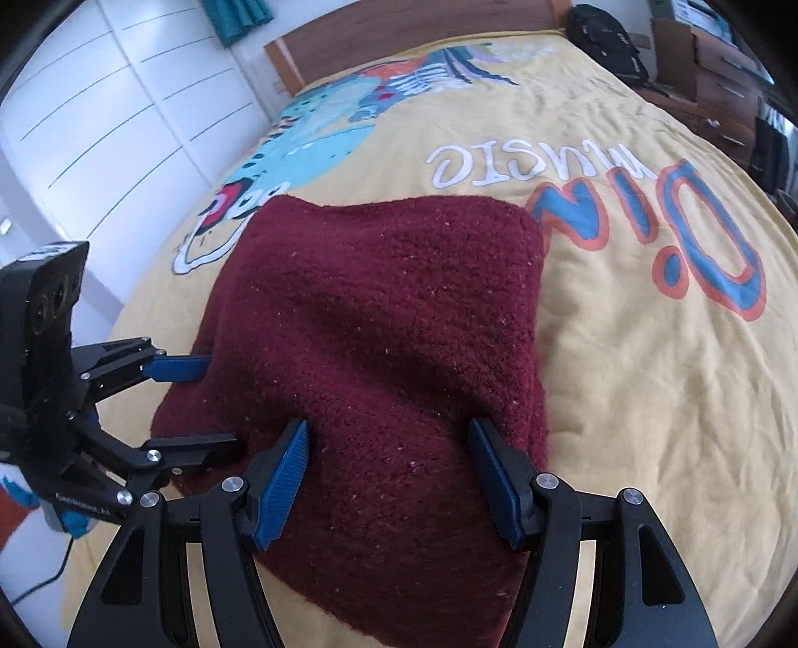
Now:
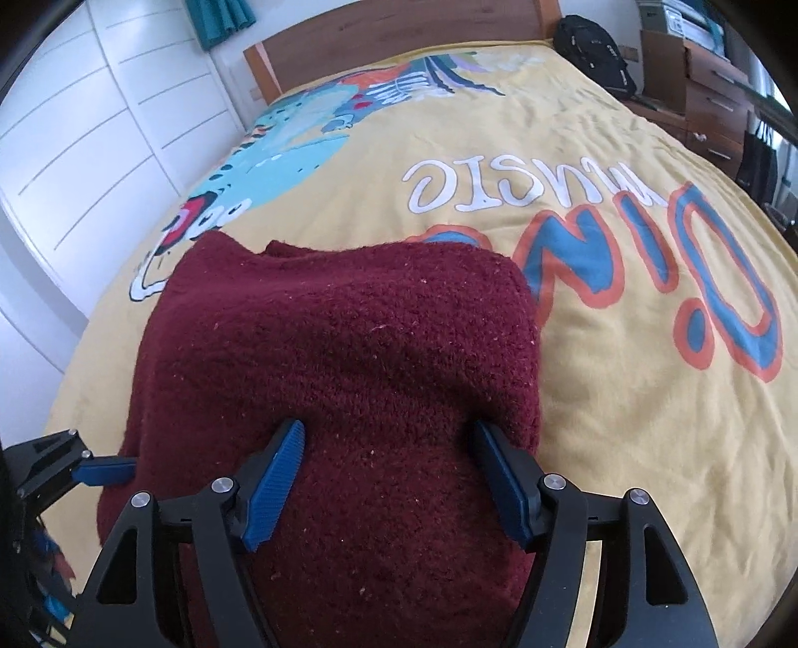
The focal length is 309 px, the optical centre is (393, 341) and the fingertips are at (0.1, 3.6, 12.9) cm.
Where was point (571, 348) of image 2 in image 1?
[564, 277]
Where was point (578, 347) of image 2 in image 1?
[570, 276]
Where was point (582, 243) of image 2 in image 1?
[575, 206]
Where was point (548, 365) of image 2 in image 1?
[546, 289]
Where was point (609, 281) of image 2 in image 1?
[595, 234]
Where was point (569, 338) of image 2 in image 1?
[562, 269]
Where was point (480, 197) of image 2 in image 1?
[491, 174]
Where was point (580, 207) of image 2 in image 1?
[576, 180]
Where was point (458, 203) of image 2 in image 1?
[474, 179]
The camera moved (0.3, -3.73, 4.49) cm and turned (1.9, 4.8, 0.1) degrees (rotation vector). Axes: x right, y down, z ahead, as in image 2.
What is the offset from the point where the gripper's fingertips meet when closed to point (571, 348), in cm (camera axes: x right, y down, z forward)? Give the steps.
Match in image 1: (564, 277)
Lens distortion: too large to triangulate
Depth ≈ 13.8 cm
Right of the camera ≈ 9.0 cm
Down from the camera ≈ 0.4 cm
From the fingertips = (right, down, depth) - fingertips = (9.0, 0.4, 13.8) - (0.1, 3.6, 12.9) = (8.9, -3.2, 0.9) cm
Between the fingers? no
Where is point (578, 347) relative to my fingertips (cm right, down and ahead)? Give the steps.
Match in image 1: (570, 276)
Lens distortion: too large to triangulate
Depth ≈ 13.7 cm
Right of the camera ≈ 9.4 cm
Down from the camera ≈ 0.3 cm
From the fingertips = (right, down, depth) - fingertips = (9.4, 0.3, 13.7) - (0.1, 3.6, 12.9) = (9.3, -3.3, 0.8) cm
Between the fingers? no
